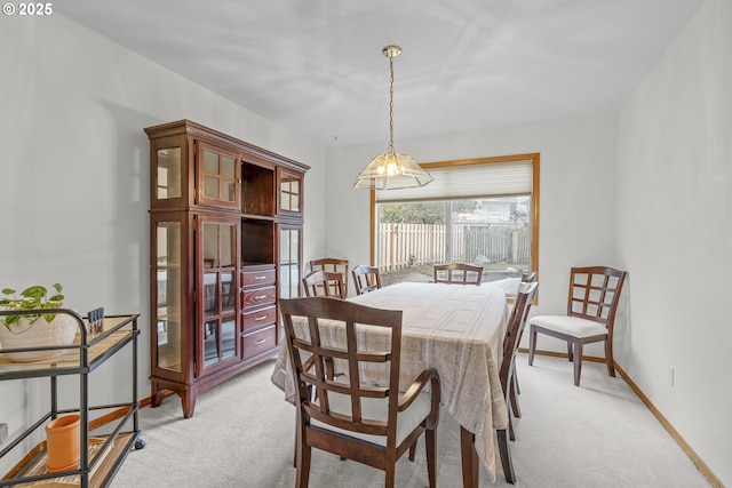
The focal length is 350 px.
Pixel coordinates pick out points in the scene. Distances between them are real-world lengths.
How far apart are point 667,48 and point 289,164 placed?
3.07 meters

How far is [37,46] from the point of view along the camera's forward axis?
6.53ft

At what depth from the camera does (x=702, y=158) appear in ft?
6.57

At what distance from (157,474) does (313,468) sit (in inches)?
32.3

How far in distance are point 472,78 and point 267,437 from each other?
9.97 feet

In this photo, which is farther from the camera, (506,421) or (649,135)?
(649,135)

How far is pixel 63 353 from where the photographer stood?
1482 millimetres

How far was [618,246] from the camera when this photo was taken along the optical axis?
3.50m

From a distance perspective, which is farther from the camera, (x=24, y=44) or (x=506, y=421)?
(x=24, y=44)

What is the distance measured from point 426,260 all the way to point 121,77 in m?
3.60

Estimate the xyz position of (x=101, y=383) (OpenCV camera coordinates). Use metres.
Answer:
(-1.75, 0.92, 2.30)

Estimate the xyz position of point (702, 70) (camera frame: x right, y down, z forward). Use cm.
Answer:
(194, -100, 200)

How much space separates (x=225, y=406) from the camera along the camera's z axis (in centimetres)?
260

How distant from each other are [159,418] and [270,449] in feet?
3.08

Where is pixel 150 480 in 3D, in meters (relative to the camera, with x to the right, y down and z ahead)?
(-1.11, 1.22, 1.79)

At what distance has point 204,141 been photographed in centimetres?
251

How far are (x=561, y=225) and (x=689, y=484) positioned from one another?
8.18 feet

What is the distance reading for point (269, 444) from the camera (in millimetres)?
2115

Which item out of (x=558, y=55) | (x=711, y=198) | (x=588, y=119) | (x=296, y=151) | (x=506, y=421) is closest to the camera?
(x=506, y=421)

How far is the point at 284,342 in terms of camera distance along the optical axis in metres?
1.87

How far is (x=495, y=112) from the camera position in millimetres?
3562

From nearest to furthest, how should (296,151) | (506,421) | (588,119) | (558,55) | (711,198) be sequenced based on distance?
1. (506,421)
2. (711,198)
3. (558,55)
4. (588,119)
5. (296,151)

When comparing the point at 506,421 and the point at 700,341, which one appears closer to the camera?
the point at 506,421
